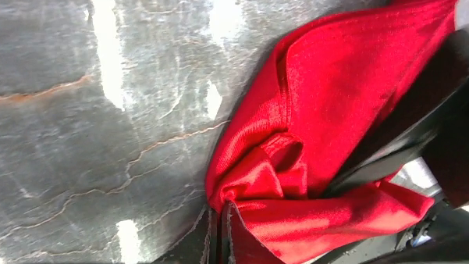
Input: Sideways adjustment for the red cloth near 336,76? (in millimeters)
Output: Right 56 millimeters
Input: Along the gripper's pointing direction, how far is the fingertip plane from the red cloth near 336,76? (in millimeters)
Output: ~48 millimeters
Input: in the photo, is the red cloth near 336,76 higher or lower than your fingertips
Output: Higher
